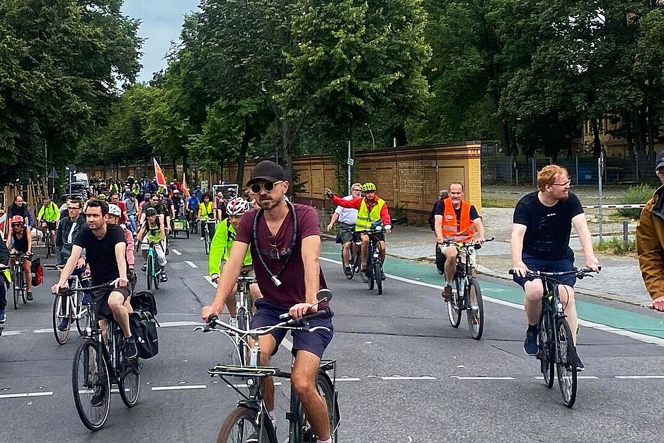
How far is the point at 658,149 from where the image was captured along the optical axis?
62.1 m

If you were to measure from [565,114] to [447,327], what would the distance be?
1674 inches

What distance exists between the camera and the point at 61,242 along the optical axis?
61.0 feet

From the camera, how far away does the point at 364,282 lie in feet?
63.9

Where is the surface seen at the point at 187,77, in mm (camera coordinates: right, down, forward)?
(-7249, -7230, 53371)

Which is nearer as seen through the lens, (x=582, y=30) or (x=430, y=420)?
(x=430, y=420)

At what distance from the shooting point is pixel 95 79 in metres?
51.9

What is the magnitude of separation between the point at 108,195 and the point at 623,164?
3602 cm

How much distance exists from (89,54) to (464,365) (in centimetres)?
4249

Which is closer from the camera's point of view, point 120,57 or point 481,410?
point 481,410

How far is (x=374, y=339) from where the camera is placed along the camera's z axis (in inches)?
487

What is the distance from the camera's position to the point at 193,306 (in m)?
16.5

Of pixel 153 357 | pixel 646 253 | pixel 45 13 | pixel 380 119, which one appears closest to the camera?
pixel 646 253

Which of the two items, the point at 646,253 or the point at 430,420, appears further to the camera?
the point at 430,420

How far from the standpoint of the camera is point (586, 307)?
15926mm

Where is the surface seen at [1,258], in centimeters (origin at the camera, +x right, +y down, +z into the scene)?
(-395, 44, 1251)

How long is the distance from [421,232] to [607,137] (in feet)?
126

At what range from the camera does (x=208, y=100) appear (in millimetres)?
53734

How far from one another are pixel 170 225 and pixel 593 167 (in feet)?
108

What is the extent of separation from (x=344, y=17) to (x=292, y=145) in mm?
12396

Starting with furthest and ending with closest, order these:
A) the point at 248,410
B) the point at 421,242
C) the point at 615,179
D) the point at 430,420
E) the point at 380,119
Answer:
1. the point at 615,179
2. the point at 380,119
3. the point at 421,242
4. the point at 430,420
5. the point at 248,410

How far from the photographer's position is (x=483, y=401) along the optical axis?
28.4ft

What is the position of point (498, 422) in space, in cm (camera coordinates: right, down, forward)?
(122, 148, 785)
